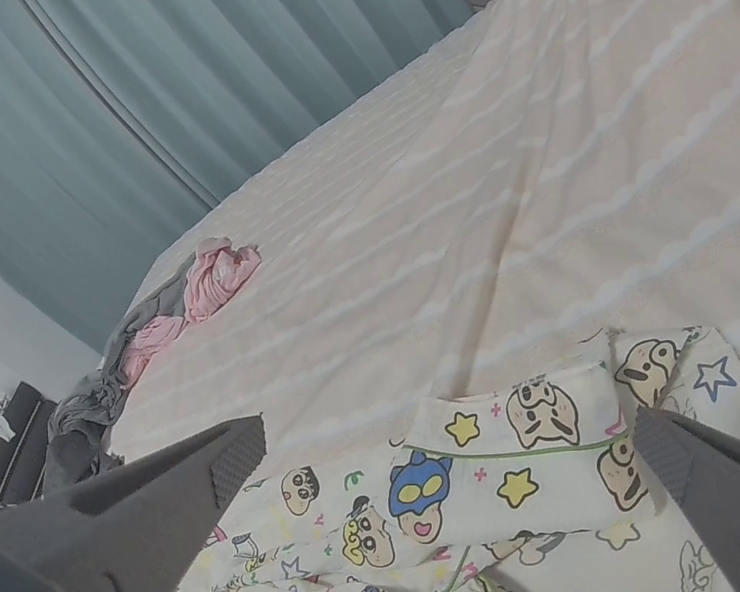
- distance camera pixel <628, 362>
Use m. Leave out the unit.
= 0.199
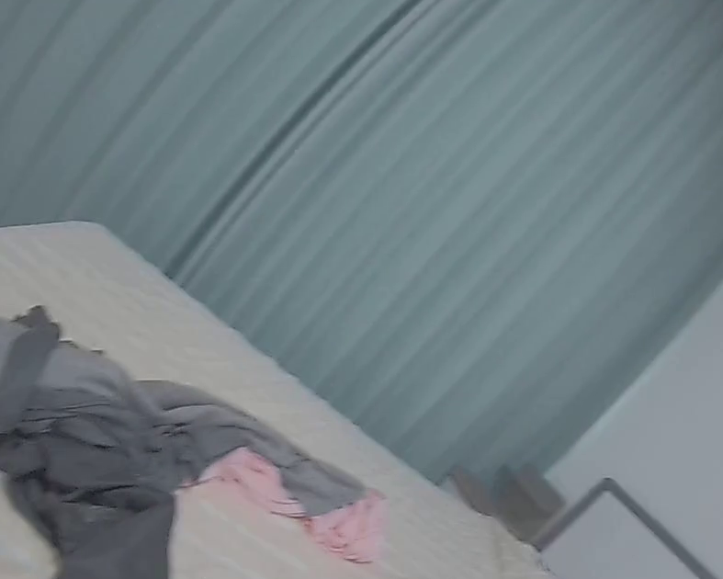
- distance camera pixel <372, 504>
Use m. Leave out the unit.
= 0.753
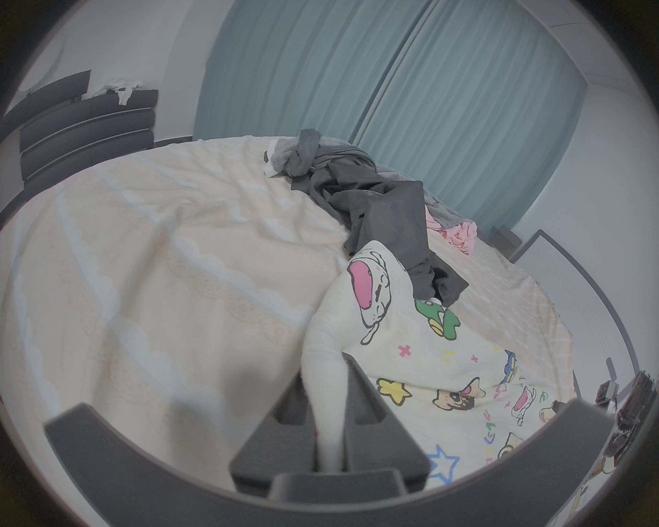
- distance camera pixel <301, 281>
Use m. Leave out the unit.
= 0.146
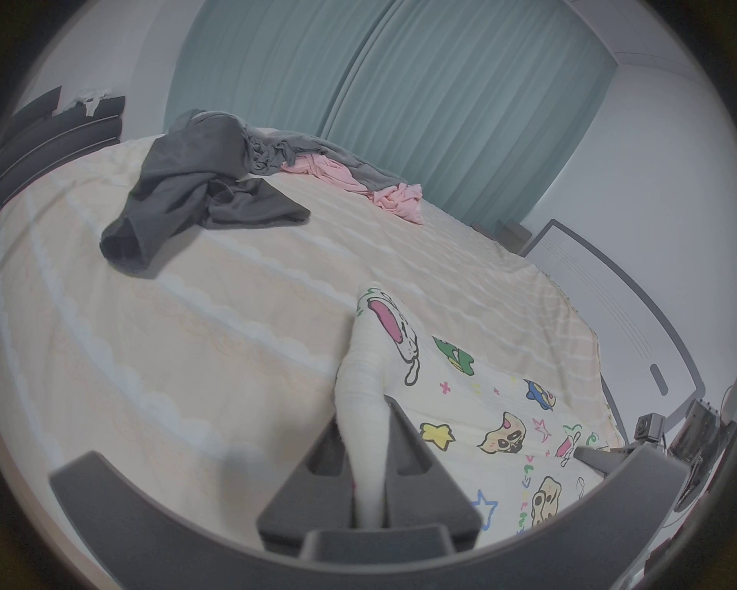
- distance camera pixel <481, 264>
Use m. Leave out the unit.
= 0.595
